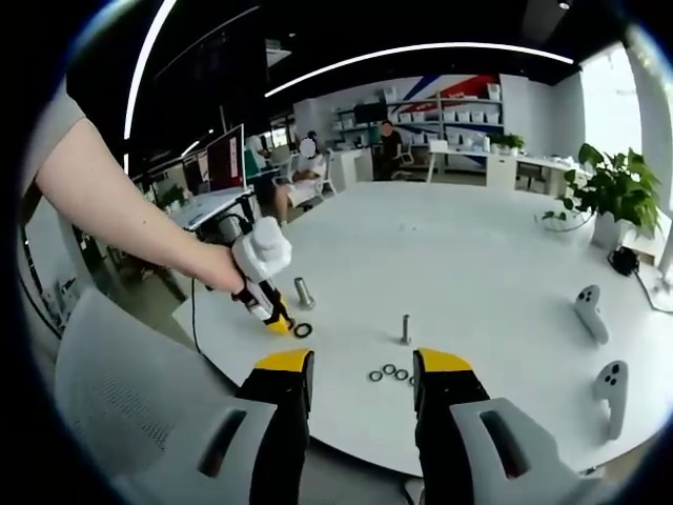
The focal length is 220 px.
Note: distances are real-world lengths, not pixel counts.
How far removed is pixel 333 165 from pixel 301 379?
385.7cm

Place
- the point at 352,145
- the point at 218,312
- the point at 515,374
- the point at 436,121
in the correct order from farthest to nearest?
1. the point at 352,145
2. the point at 436,121
3. the point at 218,312
4. the point at 515,374

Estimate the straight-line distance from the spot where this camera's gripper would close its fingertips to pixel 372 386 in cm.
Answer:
18.1

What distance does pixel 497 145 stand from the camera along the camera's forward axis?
249.6cm

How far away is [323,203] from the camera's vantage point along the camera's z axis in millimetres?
1021

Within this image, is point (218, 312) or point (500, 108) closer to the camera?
point (218, 312)

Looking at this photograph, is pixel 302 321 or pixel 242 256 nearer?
pixel 242 256

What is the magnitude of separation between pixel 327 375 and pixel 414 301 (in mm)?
203

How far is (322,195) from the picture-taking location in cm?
271.0

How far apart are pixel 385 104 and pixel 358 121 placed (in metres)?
0.65

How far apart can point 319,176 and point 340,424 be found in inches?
111.27

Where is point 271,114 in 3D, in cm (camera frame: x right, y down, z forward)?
(-256.1, -432.8, 557.8)

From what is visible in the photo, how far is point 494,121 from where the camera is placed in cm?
368.0

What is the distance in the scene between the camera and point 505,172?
2244mm

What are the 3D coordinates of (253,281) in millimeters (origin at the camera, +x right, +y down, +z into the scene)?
(-139, 38, 284)

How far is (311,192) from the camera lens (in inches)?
103.23

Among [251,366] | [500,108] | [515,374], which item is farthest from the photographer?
[500,108]

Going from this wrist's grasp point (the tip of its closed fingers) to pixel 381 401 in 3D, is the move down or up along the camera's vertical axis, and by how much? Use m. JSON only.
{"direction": "down", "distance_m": 0.134}

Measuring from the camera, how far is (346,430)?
207 mm

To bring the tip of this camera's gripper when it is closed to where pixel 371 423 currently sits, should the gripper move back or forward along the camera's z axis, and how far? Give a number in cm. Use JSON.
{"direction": "forward", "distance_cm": 8.5}

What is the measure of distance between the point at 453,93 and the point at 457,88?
17.1 cm

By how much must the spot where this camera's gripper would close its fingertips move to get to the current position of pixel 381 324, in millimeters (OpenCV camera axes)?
(33, 63, 230)

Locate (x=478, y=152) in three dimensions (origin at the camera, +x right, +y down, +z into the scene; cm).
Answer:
(171.1, -140.0, 249.0)

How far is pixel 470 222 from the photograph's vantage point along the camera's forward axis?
0.64 metres

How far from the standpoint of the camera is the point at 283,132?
18.651 ft

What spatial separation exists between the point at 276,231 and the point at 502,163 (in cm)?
299.8

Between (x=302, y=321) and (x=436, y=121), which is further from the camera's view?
(x=436, y=121)
